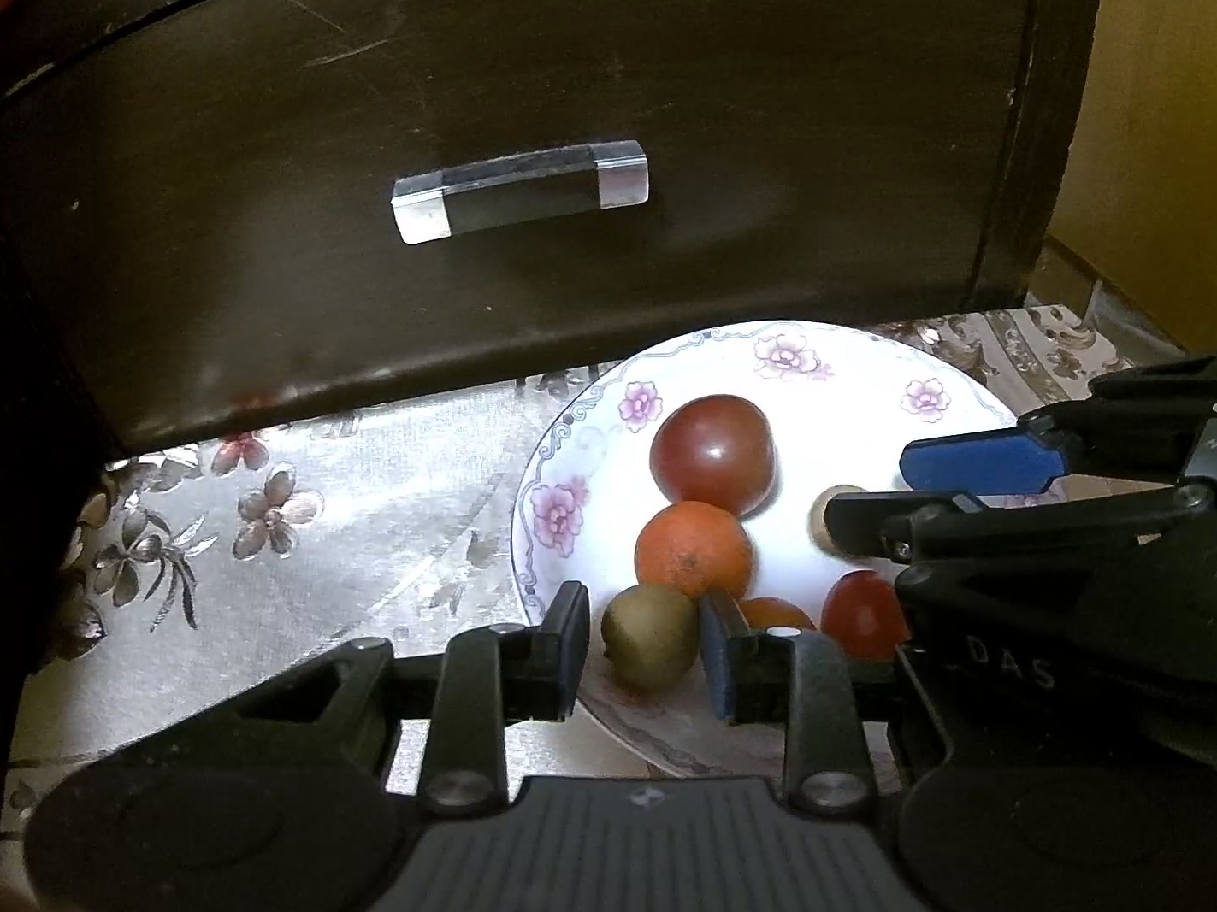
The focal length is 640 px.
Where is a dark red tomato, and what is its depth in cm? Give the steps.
Position in the image: (713, 454)
Edge pixels: (655, 437), (775, 465)
Apparent size = √((775 − 655)² + (465 − 437)²) = 123 px
Real size ≈ 3.9 cm
Distance from the camera = focal length × real size / apparent size = 640 × 3.9 / 123 = 20.3 cm
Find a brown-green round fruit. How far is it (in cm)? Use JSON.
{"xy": [651, 620], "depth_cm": 14.8}
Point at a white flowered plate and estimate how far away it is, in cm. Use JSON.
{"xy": [841, 396], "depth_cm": 24.1}
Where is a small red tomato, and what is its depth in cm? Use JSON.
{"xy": [860, 615], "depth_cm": 16.3}
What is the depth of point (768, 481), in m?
0.20
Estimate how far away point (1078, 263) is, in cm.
69.4
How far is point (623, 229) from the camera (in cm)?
24.0
